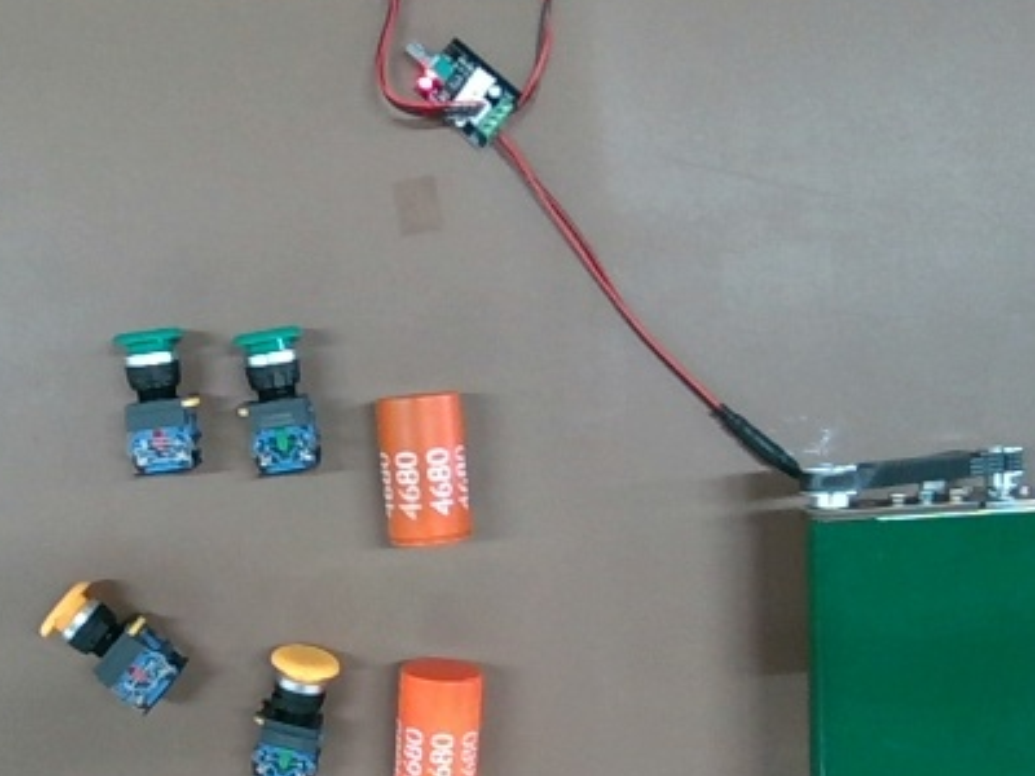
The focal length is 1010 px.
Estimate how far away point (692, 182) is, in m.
0.540
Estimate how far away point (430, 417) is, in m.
0.526
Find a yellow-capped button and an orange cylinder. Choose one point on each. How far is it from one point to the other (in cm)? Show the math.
Yellow-capped button: pixel (309, 666), depth ~ 56.3 cm
Orange cylinder: pixel (417, 428), depth ~ 52.6 cm
Offset across the image ~ 14.3 cm
Depth offset = 56.3 - 52.6 = 3.7 cm
Straight-line distance = sqrt(offset across the image**2 + depth offset**2) = sqrt(14.3**2 + 3.7**2) = 14.8 cm
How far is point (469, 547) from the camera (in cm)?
57.6
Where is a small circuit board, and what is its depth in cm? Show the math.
Location: (454, 73)
Edge pixels: (415, 45), (504, 125)
Apparent size = sqrt((504 - 415)**2 + (125 - 45)**2) = 120 px
Real size ~ 6.4 cm
Distance = focal length * real size / apparent size = 1010 * 6.4 / 120 = 53.9 cm
